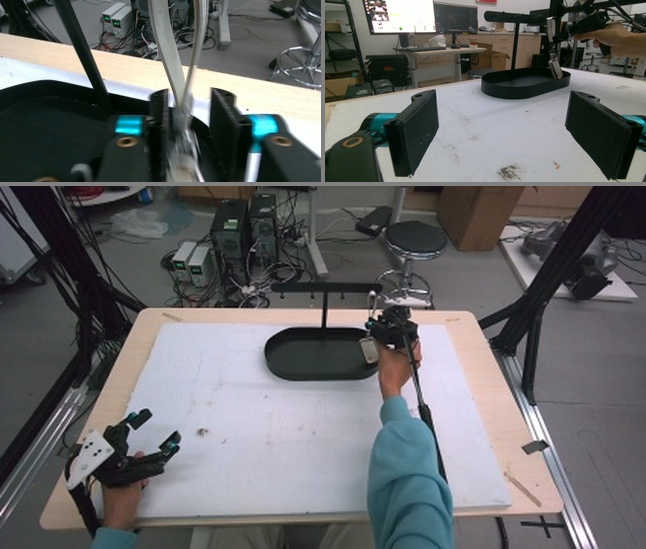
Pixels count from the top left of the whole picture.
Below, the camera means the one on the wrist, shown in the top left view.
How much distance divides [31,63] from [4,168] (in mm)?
175

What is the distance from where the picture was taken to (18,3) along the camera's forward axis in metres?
1.061

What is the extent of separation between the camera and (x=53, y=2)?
0.151 m

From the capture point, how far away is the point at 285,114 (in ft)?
0.891

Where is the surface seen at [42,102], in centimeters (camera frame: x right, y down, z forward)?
(-15.0, 1.5, 27.8)

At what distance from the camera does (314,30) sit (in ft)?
4.861

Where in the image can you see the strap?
(181,80)

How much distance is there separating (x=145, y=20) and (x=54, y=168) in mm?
1355

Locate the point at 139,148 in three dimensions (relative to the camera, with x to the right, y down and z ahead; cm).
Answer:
(-0.6, 1.7, 6.4)

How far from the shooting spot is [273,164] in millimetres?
60

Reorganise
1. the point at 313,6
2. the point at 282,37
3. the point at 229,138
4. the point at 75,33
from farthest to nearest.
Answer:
the point at 282,37, the point at 313,6, the point at 75,33, the point at 229,138

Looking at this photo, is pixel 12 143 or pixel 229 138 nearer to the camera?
pixel 229 138

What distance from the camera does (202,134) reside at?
0.728ft

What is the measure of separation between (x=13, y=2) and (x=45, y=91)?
102.9cm

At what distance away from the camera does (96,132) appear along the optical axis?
24.2cm

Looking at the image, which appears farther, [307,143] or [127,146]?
[307,143]

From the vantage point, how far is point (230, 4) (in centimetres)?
200.8

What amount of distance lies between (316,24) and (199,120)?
36.43 inches
